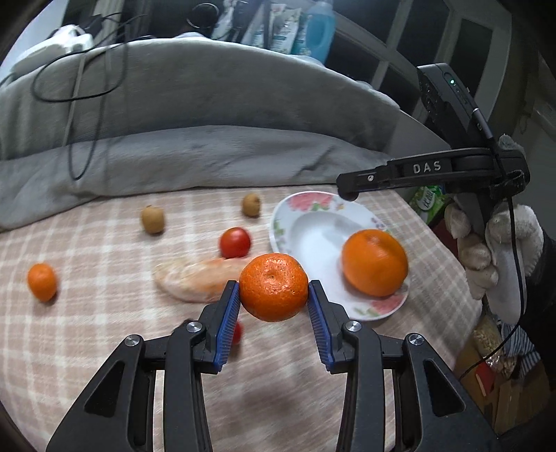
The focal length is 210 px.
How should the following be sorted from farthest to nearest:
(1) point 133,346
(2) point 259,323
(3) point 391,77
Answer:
1. (3) point 391,77
2. (2) point 259,323
3. (1) point 133,346

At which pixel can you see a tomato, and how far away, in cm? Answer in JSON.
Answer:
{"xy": [235, 242], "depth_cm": 19.8}

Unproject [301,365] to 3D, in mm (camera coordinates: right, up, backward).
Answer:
(23, -110, -149)

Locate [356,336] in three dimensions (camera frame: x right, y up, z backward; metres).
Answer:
(0.032, -0.040, -0.071)

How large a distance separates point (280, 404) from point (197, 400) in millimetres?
115

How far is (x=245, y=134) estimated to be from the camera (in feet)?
0.920

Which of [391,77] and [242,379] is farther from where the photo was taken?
[391,77]

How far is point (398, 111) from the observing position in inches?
14.33

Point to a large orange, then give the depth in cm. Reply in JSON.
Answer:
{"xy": [374, 263], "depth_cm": 17.7}

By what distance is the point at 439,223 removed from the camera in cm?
63.5

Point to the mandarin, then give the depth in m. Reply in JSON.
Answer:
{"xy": [274, 287], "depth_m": 0.108}

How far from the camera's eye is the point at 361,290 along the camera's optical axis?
197 mm

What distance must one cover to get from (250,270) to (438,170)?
0.439 ft

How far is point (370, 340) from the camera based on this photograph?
0.067 m

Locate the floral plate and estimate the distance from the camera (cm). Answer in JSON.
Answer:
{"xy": [288, 216], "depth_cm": 24.2}

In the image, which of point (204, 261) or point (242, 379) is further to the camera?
point (204, 261)

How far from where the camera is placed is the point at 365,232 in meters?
0.203

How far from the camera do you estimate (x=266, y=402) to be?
0.121 meters

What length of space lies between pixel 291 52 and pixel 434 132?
1.661m

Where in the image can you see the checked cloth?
(104,348)

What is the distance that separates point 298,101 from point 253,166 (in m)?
0.131

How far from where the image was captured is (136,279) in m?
0.164

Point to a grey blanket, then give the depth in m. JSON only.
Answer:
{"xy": [209, 139], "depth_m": 0.252}
